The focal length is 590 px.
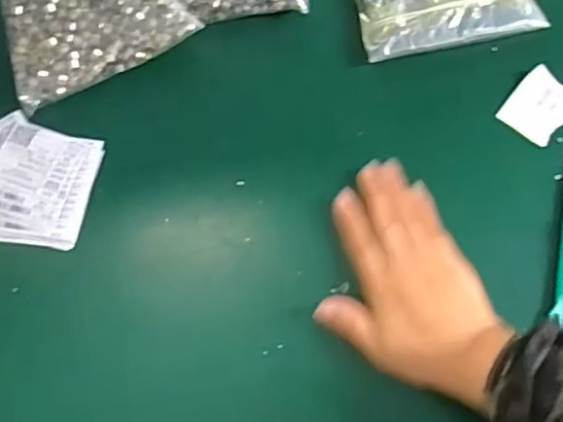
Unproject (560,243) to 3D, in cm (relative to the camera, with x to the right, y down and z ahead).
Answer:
(20.8, 2.4, 43.6)

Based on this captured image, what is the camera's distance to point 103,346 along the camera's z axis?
42.8 centimetres

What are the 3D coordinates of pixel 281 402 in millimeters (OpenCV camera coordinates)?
(1, 135, 435)

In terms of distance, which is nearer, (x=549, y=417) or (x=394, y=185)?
(x=549, y=417)

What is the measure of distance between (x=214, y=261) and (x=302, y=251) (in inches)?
2.59

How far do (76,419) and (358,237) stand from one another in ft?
0.746

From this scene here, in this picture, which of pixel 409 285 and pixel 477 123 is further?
pixel 477 123

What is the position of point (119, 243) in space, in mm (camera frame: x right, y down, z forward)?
(-119, 23, 446)

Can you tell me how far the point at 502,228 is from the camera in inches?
17.78

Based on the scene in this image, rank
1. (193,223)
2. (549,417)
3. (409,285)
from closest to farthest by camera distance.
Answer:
(549,417)
(409,285)
(193,223)

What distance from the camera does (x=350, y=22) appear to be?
1.632 ft

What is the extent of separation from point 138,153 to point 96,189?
0.042 metres

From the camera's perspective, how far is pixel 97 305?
0.433m

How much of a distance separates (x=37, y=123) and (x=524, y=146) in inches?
15.25

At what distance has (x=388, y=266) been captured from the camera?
1.375 feet

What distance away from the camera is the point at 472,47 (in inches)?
19.24

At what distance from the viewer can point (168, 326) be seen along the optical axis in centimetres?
43.7

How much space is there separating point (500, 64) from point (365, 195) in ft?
0.554

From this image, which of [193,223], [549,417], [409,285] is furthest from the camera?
[193,223]

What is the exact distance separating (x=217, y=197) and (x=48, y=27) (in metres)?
0.185

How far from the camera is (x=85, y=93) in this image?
485 mm

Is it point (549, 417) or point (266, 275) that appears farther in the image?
point (266, 275)

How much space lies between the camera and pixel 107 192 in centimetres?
45.8
